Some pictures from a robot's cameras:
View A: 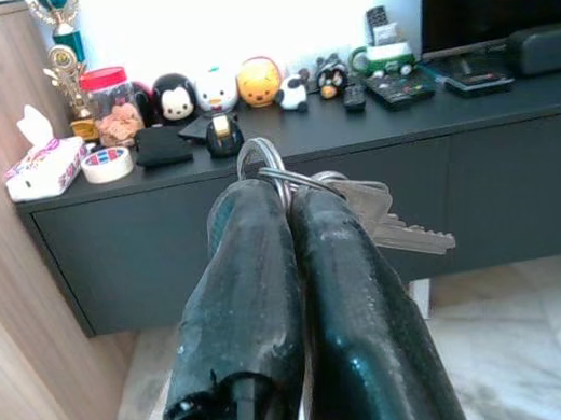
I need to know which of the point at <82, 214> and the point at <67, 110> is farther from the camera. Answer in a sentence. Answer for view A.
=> Checking the point at <82, 214> against the point at <67, 110>, the farther from the camera turns out to be the point at <67, 110>.
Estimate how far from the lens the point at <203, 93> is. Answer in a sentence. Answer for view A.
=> From the look of it, the point at <203, 93> is 101.0 centimetres from the camera.
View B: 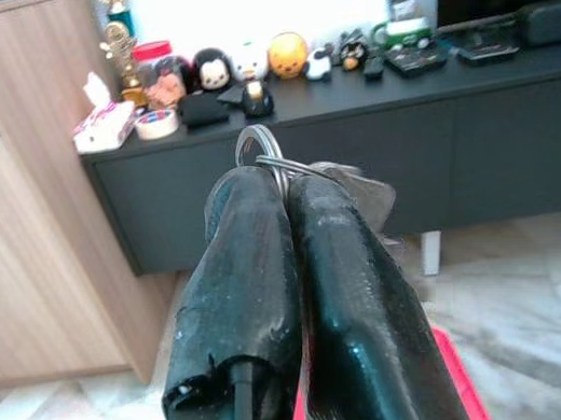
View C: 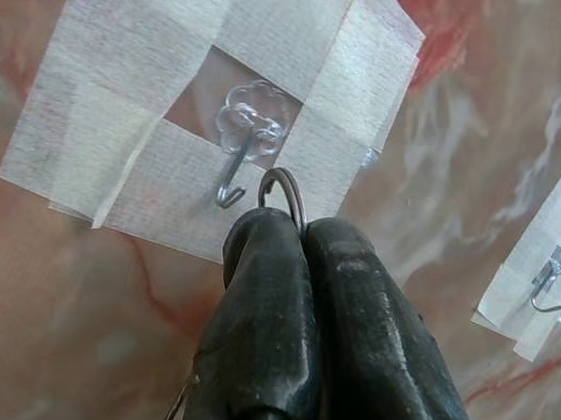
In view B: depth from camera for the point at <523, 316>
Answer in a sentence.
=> From where the picture was taken, the point at <523, 316> is about 107.5 centimetres away.
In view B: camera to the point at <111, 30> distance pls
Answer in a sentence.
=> The z-distance from the camera to the point at <111, 30> is 107.0 centimetres.
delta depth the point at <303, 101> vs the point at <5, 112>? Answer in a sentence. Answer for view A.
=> Compared with the point at <5, 112>, the point at <303, 101> is farther from the lens by 14.7 centimetres.
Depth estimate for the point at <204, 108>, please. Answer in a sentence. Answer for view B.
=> The point at <204, 108> has a depth from the camera of 97.5 centimetres.
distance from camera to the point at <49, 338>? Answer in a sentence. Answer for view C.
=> The depth of the point at <49, 338> is 12.2 centimetres.
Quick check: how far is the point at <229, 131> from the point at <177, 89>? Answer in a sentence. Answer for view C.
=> Between the point at <229, 131> and the point at <177, 89>, the distance is 2.0 centimetres.
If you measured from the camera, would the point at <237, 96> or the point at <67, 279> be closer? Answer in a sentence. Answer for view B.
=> Between the point at <237, 96> and the point at <67, 279>, the lens is nearest to the point at <67, 279>.
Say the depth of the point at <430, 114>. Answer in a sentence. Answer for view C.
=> The point at <430, 114> lies at roughly 16.6 centimetres from the camera.
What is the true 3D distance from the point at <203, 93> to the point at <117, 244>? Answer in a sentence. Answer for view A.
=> In the real scene, the point at <203, 93> and the point at <117, 244> are separated by 40.6 centimetres, point to point.
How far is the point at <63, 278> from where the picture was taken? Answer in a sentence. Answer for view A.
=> The distance from the camera to the point at <63, 278> comes out to 86.1 centimetres.
